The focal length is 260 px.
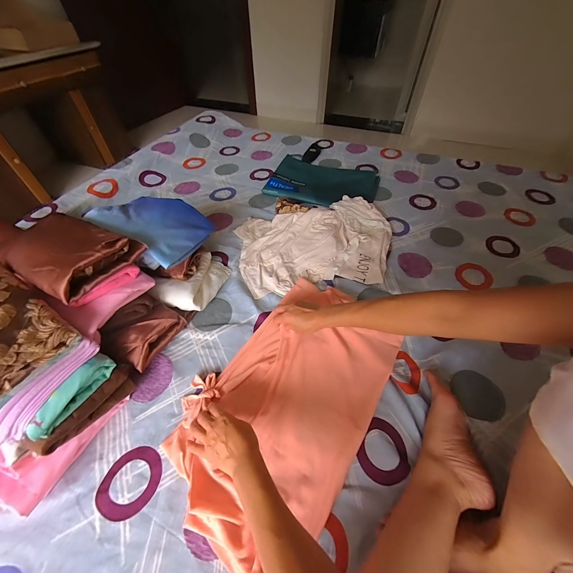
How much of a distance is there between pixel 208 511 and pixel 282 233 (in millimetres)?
612

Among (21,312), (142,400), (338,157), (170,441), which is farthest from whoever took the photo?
(338,157)

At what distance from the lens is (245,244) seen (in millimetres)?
743

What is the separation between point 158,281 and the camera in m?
0.569

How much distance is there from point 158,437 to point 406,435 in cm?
43.2

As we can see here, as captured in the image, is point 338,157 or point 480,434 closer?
point 480,434

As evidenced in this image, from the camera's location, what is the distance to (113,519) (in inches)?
14.94

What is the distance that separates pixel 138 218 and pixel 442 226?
0.838 meters

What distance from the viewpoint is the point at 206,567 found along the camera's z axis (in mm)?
349

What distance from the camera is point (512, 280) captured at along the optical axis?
0.656 meters

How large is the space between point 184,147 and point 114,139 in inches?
36.39

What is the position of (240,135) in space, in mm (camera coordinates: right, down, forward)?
(-211, -687, 1162)

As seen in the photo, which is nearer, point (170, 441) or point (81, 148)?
point (170, 441)

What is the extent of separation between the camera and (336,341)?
1.787ft

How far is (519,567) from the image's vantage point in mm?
299

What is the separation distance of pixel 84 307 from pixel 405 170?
3.571 ft

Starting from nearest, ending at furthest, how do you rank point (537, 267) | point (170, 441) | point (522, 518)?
point (522, 518)
point (170, 441)
point (537, 267)

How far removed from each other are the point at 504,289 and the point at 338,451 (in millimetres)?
346

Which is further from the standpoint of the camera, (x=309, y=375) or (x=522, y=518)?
(x=309, y=375)

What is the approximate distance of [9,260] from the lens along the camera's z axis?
0.428m

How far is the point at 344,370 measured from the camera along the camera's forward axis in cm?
51.4

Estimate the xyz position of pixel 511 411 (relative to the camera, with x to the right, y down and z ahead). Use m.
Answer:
(0.425, 0.236, 0.483)

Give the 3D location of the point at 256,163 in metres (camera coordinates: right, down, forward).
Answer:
(-0.120, -0.492, 1.021)
